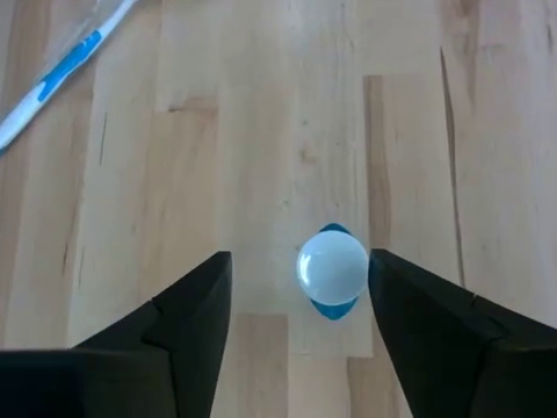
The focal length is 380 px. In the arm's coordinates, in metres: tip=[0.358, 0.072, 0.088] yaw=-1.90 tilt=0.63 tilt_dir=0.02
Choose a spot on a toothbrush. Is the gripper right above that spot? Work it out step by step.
Toothbrush: at (84, 50)
Where the gripper would land: (336, 280)
Error right in the image ≈ -0.158 m
Error up in the image ≈ 0.151 m
Image right, in the arm's axes = (cos(yaw), sin(yaw)) = (cos(-1.90), sin(-1.90)) = (-0.323, -0.946)
Image up, in the arm's axes = (-sin(yaw), cos(yaw)) = (0.946, -0.323)
Move = error right × image right + error up × image up = -0.158 × (-0.323, -0.946) + 0.151 × (0.946, -0.323) = (0.194, 0.101) m
Goal = tip + move = (0.358, 0.072) + (0.194, 0.101) = (0.552, 0.173) m
Length of the move = √(0.194² + 0.101²) = 0.219 m
Lined up (within 0.02 m)? 0.219 ≥ 0.02, so no
